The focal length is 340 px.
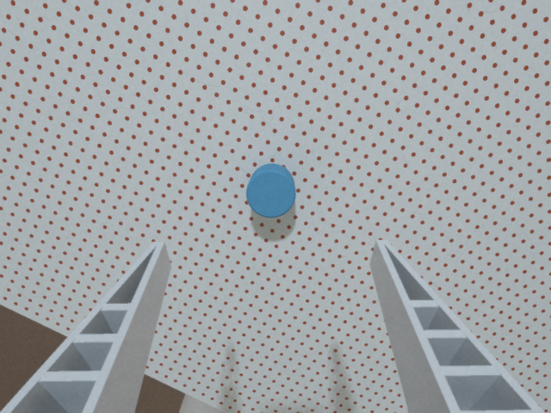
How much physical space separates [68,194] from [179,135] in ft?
0.281

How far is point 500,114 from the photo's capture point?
7.91 inches

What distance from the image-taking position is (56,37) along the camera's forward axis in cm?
19.4

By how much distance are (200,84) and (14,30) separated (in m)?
0.110

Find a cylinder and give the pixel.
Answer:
(271, 191)

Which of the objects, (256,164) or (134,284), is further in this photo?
(256,164)

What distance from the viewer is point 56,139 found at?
0.210 m

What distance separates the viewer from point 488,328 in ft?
0.796

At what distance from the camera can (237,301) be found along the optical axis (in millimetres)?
240

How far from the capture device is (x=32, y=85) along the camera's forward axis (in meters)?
0.201

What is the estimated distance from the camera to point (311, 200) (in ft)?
0.716

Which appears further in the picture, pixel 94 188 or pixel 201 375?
pixel 201 375

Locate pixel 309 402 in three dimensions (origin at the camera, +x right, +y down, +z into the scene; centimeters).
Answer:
(2.7, 15.5, 26.5)

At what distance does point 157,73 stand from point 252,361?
0.694ft

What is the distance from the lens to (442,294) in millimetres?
236

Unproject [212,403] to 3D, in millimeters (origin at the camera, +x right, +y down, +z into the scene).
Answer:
(-50, 157, 267)

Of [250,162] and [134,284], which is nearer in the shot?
[134,284]

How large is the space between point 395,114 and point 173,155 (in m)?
0.139
